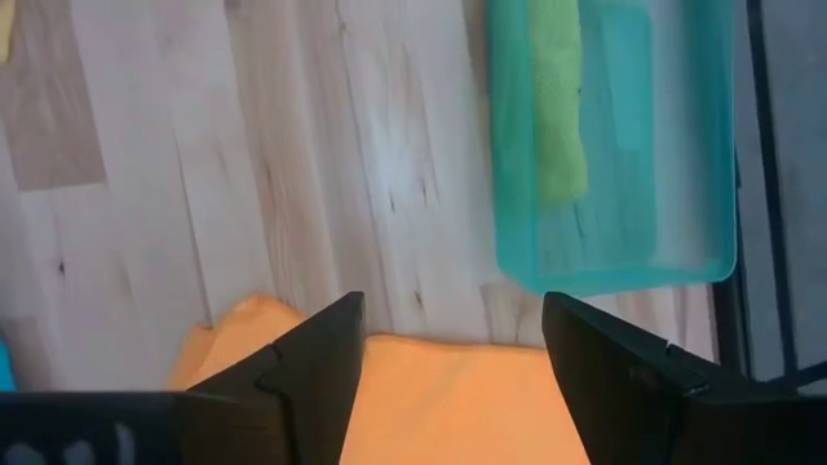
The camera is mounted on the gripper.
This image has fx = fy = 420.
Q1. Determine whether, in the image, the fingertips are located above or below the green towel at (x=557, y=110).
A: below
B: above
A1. A

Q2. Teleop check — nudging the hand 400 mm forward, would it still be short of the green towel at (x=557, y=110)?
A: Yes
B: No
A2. B

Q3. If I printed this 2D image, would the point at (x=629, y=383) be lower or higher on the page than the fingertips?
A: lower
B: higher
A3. A

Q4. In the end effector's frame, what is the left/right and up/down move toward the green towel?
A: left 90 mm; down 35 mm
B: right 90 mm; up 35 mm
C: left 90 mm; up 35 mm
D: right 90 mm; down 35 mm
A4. B

